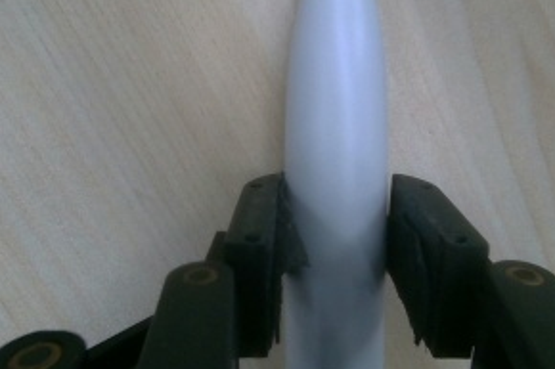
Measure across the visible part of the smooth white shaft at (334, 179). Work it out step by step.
True size ~ 2.1 cm
Edge pixels: (288, 179), (385, 179)
Size in the image = 385 - 288 = 97 px
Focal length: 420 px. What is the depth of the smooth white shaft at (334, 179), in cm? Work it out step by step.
Depth = focal length * true size / size in the image = 420 * 2.1 / 97 = 9.1 cm
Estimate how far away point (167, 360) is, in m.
0.052
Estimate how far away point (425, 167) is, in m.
0.119
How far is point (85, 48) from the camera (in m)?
0.108
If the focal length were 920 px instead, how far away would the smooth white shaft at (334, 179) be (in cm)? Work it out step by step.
Depth = focal length * true size / size in the image = 920 * 2.1 / 97 = 19.9 cm
